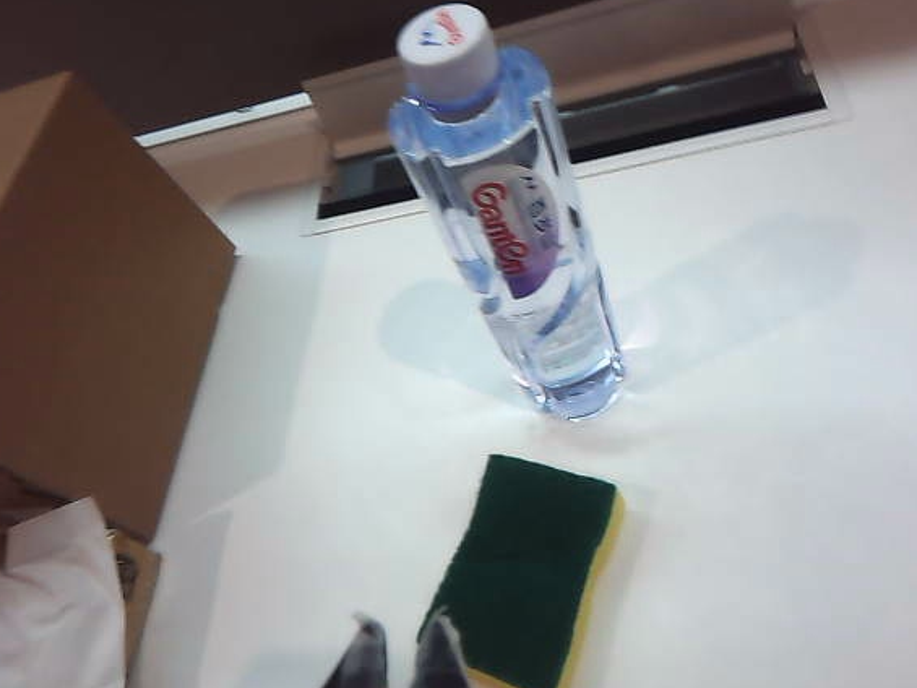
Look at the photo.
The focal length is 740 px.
(1) Across, is the bottle located at column 508, row 229 bigger than 0.03 m? Write 1 for yes and 0 for no.
Solution: 1
(2) Which one's further back, the bottle located at column 508, row 229 or the sponge located at column 531, row 578?
Solution: the sponge
